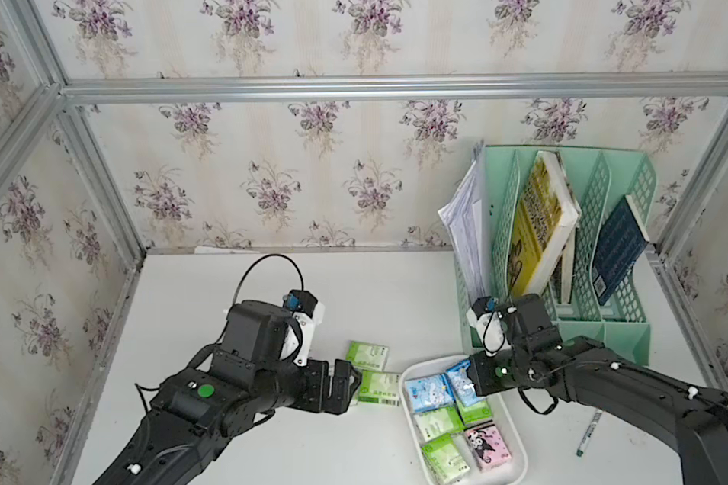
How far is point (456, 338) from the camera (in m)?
1.091
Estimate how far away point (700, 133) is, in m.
1.051
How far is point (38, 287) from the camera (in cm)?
93.8
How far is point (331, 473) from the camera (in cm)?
92.7
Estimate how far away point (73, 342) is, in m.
1.029
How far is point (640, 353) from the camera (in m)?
1.031
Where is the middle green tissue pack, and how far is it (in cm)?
(438, 422), 93.2 cm
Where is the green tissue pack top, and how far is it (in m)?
(362, 356), 1.025 m
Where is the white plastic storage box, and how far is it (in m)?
(468, 441), 0.920 m
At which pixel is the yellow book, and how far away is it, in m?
(549, 211), 0.952 m
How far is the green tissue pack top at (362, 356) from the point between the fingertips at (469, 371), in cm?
20.1
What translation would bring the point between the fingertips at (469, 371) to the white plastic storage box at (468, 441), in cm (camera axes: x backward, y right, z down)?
2.8, -0.6, 11.1
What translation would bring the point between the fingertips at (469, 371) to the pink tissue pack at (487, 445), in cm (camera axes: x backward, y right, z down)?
4.2, 2.3, 11.5
